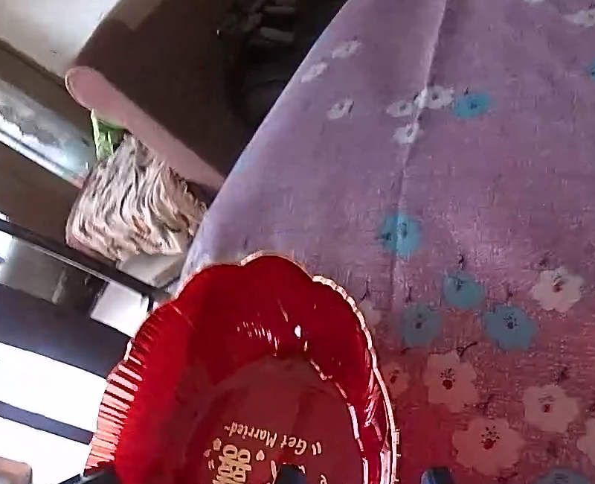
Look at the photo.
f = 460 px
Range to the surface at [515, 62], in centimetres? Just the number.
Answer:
25.0
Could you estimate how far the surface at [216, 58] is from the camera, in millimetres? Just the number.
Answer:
1244
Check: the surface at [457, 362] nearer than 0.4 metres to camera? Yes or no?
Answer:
Yes.
